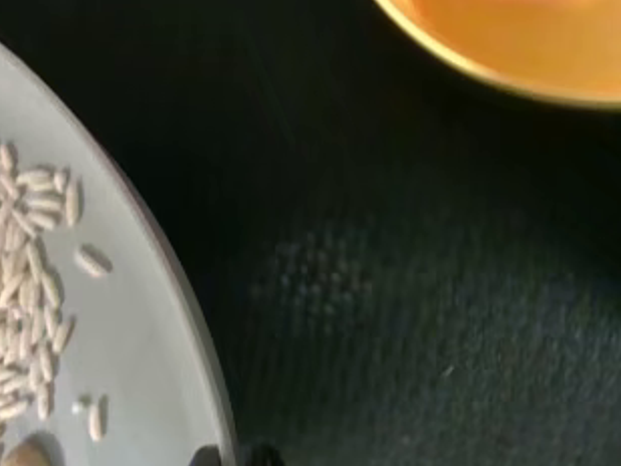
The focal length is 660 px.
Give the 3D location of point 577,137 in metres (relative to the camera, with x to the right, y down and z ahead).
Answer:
(0.067, -0.024, 0.172)

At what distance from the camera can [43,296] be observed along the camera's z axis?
119mm

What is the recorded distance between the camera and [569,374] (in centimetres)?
17.0

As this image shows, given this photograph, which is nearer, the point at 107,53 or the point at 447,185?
the point at 447,185

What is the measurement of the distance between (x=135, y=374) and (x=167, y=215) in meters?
0.093

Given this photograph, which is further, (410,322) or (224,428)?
(410,322)

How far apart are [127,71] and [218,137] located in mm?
39

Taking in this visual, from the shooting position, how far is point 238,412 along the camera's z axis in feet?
0.624

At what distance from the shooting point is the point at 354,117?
0.186 metres

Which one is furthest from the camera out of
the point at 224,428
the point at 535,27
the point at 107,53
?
the point at 107,53

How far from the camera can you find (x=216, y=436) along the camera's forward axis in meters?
0.103

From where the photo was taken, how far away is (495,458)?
6.82 inches

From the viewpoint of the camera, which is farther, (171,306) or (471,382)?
(471,382)

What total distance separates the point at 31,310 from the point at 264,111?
98 mm

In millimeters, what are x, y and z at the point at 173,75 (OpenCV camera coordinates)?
(-43, -49, 201)

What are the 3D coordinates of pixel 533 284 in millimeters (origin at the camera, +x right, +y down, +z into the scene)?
(56, 13, 173)

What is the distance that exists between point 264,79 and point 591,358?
4.57 inches

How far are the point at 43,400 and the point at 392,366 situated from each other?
0.313ft

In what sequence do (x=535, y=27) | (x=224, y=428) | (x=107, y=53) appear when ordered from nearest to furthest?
1. (x=224, y=428)
2. (x=535, y=27)
3. (x=107, y=53)

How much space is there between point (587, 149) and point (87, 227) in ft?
0.408

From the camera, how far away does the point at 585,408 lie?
0.553 ft

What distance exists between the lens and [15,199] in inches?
4.70

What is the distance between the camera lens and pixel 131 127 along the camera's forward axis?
20.4 centimetres
